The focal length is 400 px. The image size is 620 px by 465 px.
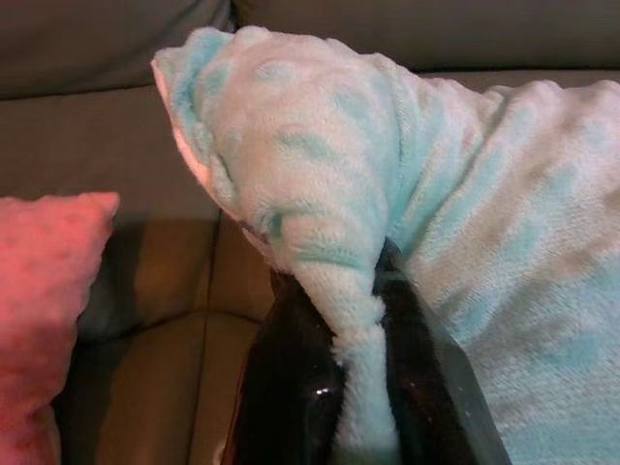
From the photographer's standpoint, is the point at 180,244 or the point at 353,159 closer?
the point at 353,159

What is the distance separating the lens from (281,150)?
0.078 metres

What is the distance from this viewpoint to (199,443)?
27.5 centimetres

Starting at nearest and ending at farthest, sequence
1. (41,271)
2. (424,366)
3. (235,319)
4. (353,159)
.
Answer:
(424,366) → (353,159) → (41,271) → (235,319)

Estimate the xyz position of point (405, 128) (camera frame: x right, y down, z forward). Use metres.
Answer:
(0.025, -0.029, 0.107)

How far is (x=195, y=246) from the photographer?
347mm

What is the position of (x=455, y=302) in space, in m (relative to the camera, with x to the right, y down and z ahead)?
(0.033, 0.016, 0.091)

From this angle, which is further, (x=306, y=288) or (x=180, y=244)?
(x=180, y=244)

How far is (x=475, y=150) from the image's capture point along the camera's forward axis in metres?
0.115

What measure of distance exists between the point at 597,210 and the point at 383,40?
374mm

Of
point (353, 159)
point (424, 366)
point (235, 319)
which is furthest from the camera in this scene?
point (235, 319)

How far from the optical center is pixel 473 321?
0.291 ft

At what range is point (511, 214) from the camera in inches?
3.90

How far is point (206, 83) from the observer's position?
0.111 meters

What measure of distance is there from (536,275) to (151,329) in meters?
0.300

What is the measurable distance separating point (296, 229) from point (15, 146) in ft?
1.517

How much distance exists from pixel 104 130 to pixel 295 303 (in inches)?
17.05

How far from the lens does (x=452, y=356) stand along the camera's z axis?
0.063 meters

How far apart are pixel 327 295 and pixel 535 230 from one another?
0.063 meters

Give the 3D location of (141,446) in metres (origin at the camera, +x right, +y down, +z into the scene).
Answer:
(-0.118, 0.146, 0.269)

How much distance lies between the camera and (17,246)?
0.270 m

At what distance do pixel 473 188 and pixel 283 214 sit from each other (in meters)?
0.060
